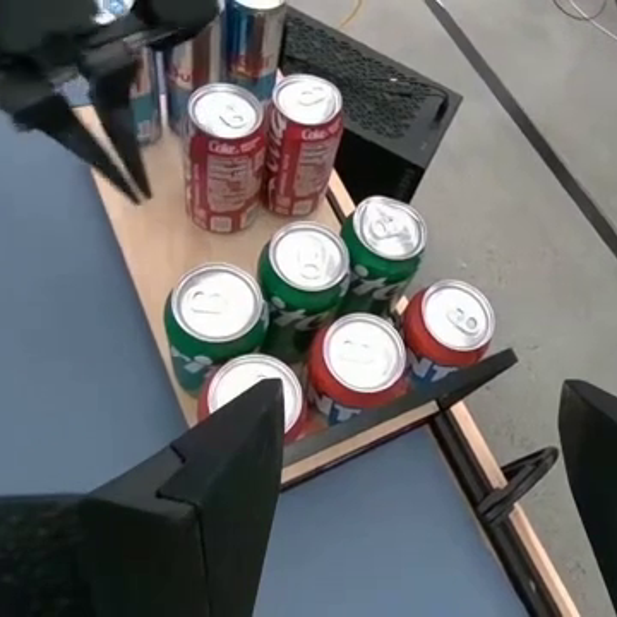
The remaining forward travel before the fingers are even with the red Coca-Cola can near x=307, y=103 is 0.378 metres.
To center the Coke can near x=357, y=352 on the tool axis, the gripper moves 0.024 metres left and 0.094 metres down.
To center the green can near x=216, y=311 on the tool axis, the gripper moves 0.111 metres left and 0.065 metres down.
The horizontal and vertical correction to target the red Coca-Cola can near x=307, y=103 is 0.067 metres left and 0.056 metres up.
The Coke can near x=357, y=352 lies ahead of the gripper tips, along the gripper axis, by 0.229 metres.
